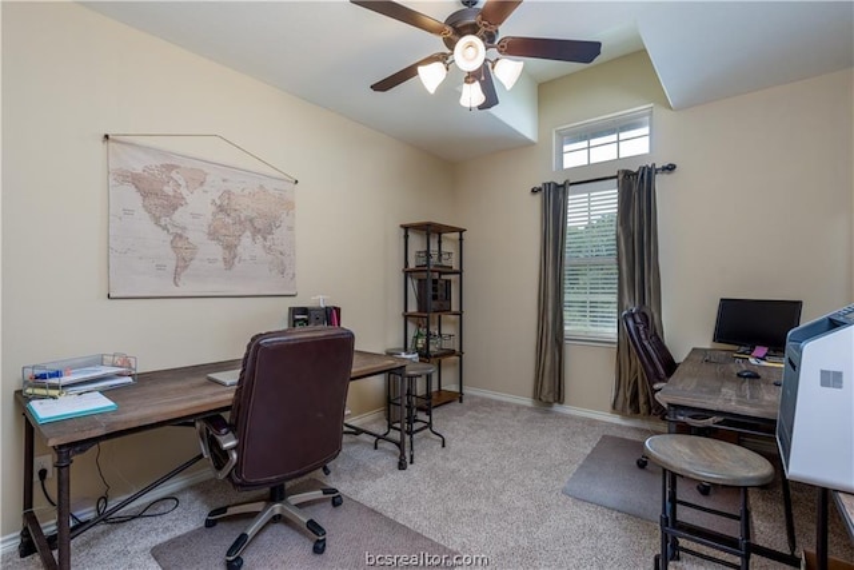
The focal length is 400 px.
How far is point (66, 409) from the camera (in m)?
1.601
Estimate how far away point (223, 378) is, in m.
2.104
